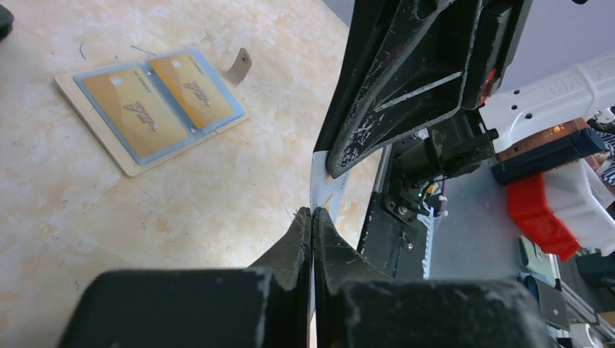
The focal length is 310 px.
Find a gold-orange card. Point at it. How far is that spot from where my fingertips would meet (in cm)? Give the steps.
Where the fingertips would meet: pixel (312, 214), depth ≈ 14.9 cm
Gold-orange card: pixel (186, 80), depth ≈ 33.4 cm
Ahead = object depth - fingertip depth = 33.4 - 14.9 = 18.5 cm
Right of the fingertips ≈ -13.5 cm
Down from the fingertips ≈ -12.0 cm
Total distance = √(ahead² + right² + down²) = √(18.5² + (-13.5)² + (-12.0)²) = 25.9 cm
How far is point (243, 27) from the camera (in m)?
0.43
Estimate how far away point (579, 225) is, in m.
0.65
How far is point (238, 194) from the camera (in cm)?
32.8
